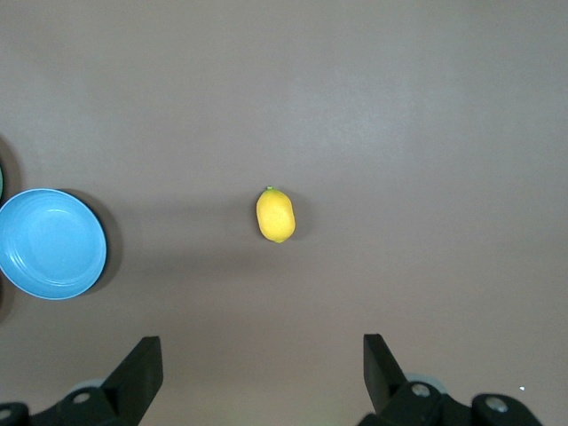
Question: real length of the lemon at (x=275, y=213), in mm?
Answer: 95

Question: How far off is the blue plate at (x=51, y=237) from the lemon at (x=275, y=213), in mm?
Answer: 410

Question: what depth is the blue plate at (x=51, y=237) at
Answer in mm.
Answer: 608

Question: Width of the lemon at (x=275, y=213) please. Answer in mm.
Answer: 57

